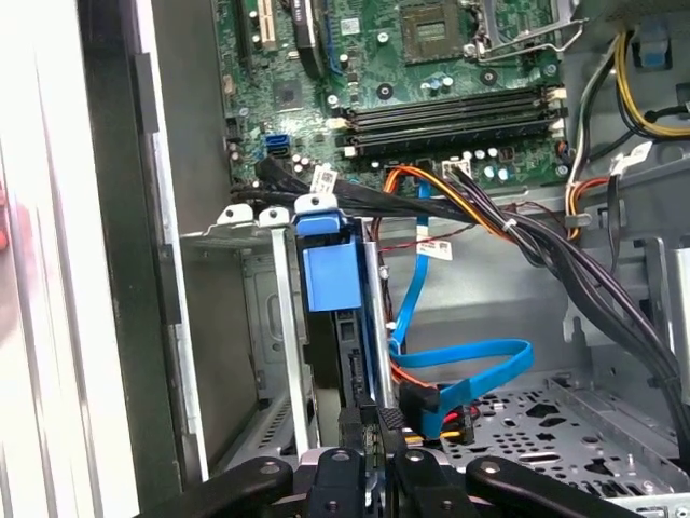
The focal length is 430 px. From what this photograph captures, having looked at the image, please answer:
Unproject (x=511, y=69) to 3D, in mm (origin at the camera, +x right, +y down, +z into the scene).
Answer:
(122, -140, 306)

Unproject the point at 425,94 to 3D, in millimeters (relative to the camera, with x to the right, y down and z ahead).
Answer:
(60, -123, 310)

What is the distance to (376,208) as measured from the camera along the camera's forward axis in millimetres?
254

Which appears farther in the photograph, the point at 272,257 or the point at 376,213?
the point at 272,257

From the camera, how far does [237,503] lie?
9.3 centimetres

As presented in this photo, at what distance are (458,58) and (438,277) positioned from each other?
161 millimetres

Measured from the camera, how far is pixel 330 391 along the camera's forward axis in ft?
0.596

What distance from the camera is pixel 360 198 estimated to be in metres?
0.247

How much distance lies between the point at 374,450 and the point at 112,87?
0.164 meters

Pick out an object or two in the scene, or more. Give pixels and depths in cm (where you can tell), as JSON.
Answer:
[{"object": "blue data cable", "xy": [485, 379]}, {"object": "disk", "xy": [330, 274], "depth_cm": 17.5}]

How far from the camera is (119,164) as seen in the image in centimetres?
16.4

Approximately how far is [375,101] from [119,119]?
0.642ft

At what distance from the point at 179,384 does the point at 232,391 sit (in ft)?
0.335

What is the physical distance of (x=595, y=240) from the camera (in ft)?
0.877

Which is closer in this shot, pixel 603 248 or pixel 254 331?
pixel 603 248

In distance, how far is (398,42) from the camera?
12.25 inches

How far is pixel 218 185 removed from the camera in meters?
0.277

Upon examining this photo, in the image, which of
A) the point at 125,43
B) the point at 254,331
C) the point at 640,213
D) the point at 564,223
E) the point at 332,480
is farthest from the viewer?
the point at 254,331
